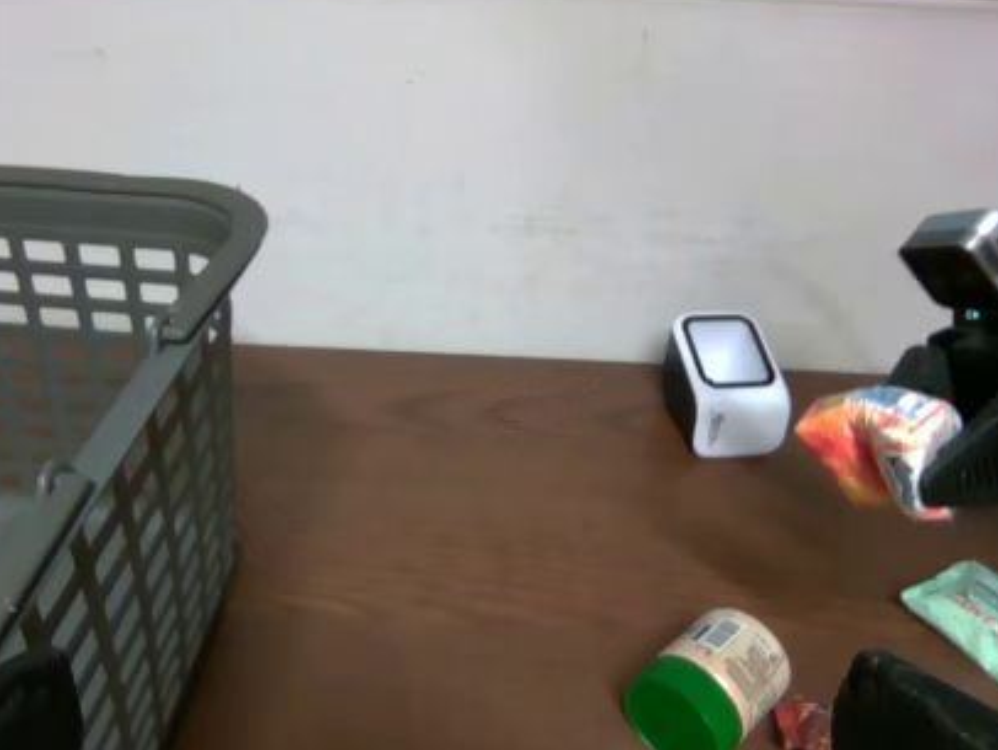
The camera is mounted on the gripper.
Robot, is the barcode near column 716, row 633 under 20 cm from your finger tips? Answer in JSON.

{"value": false}

